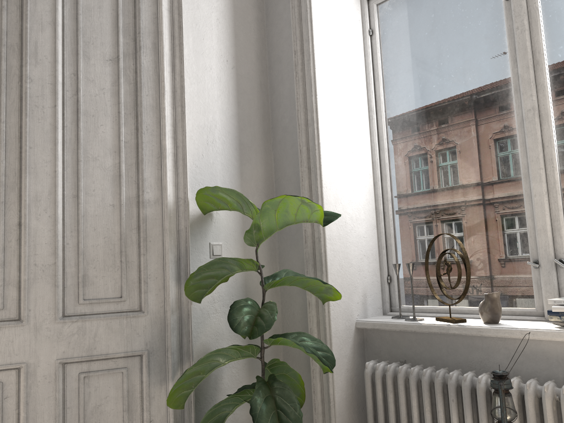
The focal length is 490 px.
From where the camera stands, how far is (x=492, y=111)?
243cm

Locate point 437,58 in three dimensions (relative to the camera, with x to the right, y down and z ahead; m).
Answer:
(0.85, -0.86, 2.66)

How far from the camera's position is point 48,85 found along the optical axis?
86.3 inches

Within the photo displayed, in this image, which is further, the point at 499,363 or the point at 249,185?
the point at 249,185

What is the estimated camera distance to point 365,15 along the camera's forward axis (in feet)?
9.74

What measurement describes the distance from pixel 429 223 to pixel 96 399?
1.86 m

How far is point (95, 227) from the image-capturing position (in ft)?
7.25

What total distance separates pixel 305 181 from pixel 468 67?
1.03m

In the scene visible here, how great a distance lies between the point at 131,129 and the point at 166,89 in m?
0.26

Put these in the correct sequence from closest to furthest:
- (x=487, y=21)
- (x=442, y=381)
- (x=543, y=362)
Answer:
(x=543, y=362) → (x=442, y=381) → (x=487, y=21)

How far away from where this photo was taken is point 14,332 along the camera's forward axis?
2028 millimetres

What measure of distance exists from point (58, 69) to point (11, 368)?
4.32ft

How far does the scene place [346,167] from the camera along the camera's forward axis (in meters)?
2.71

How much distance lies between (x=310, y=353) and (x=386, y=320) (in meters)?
0.71

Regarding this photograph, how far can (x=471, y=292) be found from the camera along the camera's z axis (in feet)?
8.12

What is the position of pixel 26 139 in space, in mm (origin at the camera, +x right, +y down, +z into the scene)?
(-1115, -334, 2129)

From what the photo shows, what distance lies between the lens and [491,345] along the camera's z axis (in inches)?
85.0

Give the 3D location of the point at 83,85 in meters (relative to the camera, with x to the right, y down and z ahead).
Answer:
(-0.92, -0.60, 2.27)

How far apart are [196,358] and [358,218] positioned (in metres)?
1.14

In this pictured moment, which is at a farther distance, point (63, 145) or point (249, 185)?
point (249, 185)

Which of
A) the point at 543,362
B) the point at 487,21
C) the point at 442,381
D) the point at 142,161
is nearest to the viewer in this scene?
the point at 543,362

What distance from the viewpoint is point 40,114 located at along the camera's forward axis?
2165 mm

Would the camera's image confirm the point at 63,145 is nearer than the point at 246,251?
Yes
